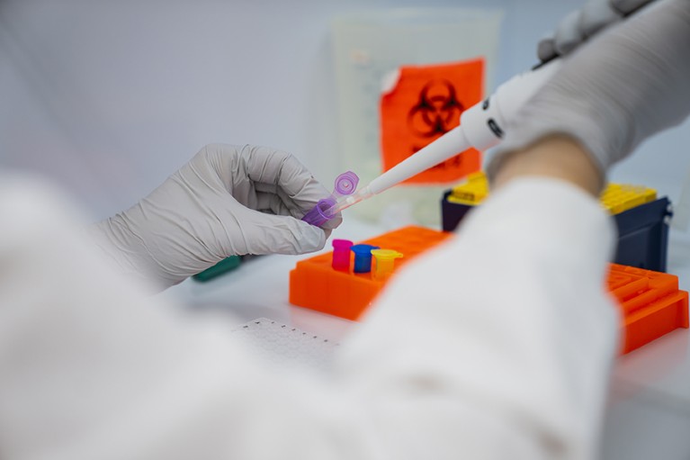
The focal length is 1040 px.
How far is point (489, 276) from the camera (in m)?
0.423
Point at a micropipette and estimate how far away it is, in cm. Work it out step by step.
Location: (464, 135)
Opposite edges: (327, 214), (560, 65)
Size in pixels = sqrt((560 - 327)**2 + (214 - 65)**2) = 277 px
Physical size ~ 16.7 cm
Distance = focal length * physical size / size in pixels = 1040 * 16.7 / 277 = 62.7 cm
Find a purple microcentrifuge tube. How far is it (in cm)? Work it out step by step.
Location: (329, 202)
Opposite edges: (310, 223), (355, 174)
Size in pixels = sqrt((355 - 310)**2 + (223 - 174)**2) = 67 px
Physical size ~ 4.8 cm
Distance = focal length * physical size / size in pixels = 1040 * 4.8 / 67 = 74.5 cm
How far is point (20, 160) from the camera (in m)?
0.751
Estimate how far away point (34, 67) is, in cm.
75.1
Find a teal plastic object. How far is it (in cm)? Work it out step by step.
Location: (219, 269)
Opposite edges: (195, 280), (240, 258)
Size in pixels = sqrt((240 - 195)**2 + (280 - 258)**2) = 50 px
Physical size ~ 3.8 cm
Distance = focal length * physical size / size in pixels = 1040 * 3.8 / 50 = 79.0 cm
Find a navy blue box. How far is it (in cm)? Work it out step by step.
Location: (630, 231)
Opposite edges: (441, 211), (667, 239)
Size in pixels = sqrt((667 - 441)**2 + (239 - 211)**2) = 228 px
Physical size ~ 16.7 cm
Distance = focal length * physical size / size in pixels = 1040 * 16.7 / 228 = 76.2 cm
